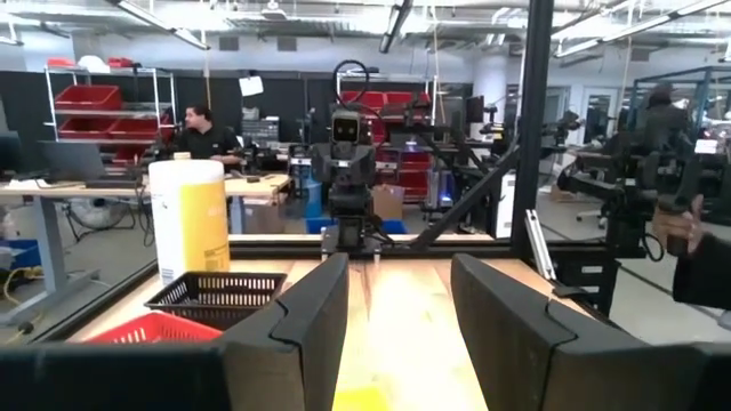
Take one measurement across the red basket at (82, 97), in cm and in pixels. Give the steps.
Physical size ≈ 67.0 cm
Edges: (57, 96), (121, 98)
Size in the image = √((121 − 57)² + (98 − 96)²) = 64 px
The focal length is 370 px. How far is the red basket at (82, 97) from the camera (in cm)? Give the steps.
Depth = focal length × physical size ÷ size in the image = 370 × 67.0 ÷ 64 = 387.3 cm
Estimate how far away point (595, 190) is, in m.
0.833
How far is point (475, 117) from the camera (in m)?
3.592
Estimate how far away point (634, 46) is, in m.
4.671
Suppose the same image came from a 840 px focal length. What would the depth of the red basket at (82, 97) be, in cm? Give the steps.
Depth = focal length × physical size ÷ size in the image = 840 × 67.0 ÷ 64 = 879.4 cm
